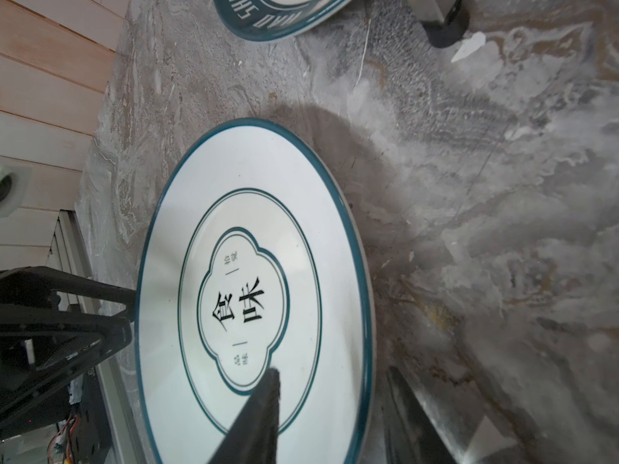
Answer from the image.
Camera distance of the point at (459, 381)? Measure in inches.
4.0 in
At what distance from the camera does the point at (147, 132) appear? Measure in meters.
0.326 m
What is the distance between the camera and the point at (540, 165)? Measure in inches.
3.5 in
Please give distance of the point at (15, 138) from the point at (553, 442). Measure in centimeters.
66.6 cm
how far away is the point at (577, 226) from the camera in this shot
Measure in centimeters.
8.2 cm
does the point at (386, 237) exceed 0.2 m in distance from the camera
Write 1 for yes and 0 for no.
0
